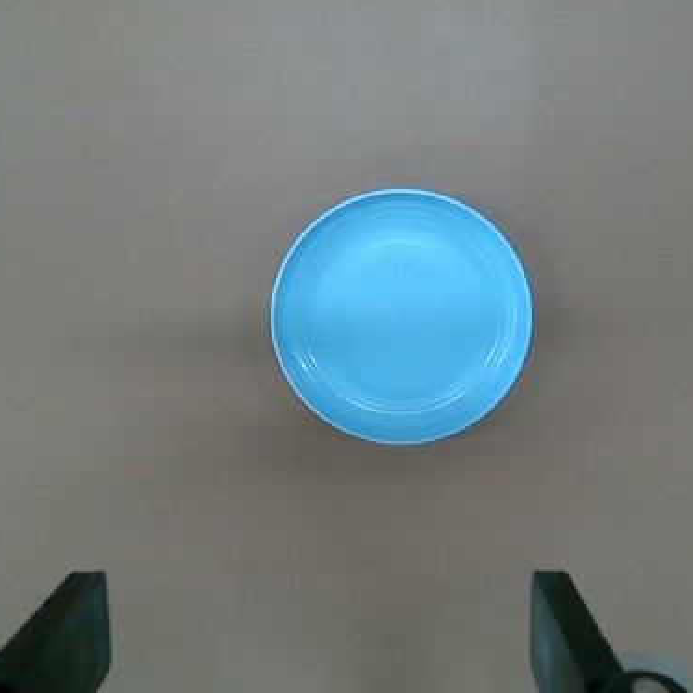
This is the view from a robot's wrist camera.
Along where the gripper points, the separation between its tips and the blue plate located at (399,315) is 397 mm.
For alignment with the blue plate located at (399,315), the direction of travel is right.
